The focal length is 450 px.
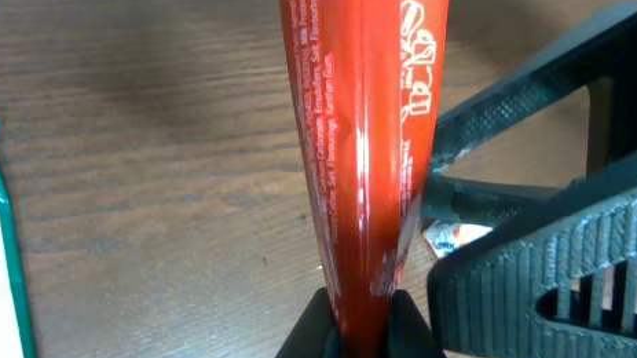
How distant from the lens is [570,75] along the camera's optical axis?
0.343 feet

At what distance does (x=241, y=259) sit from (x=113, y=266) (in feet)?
0.24

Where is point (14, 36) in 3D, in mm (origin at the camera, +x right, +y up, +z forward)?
(-178, 84, 276)

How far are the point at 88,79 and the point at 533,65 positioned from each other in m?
0.26

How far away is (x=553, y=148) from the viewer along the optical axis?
39.2 centimetres

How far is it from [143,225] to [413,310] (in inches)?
9.11

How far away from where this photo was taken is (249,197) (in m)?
0.30

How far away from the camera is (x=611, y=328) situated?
0.07 m

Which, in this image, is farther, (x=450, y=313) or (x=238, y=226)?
(x=238, y=226)

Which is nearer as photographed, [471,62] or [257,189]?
[257,189]

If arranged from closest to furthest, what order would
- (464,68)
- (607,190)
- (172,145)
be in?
1. (607,190)
2. (172,145)
3. (464,68)

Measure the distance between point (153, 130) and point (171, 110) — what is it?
1.7 centimetres

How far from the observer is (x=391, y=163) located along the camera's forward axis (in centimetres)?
7.1

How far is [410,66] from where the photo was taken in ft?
0.23

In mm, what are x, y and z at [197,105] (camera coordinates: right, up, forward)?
(-79, 49, 301)

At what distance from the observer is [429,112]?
7.5 cm

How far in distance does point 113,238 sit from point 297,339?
231 mm

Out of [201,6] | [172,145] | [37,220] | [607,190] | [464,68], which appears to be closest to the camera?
[607,190]

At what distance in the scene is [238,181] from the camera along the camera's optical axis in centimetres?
30.1

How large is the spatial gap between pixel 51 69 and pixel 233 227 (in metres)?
0.14

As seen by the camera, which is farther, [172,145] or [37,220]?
[172,145]

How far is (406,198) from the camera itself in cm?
7.5

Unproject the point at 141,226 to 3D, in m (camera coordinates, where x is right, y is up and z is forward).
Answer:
(-0.104, -0.028, 0.279)
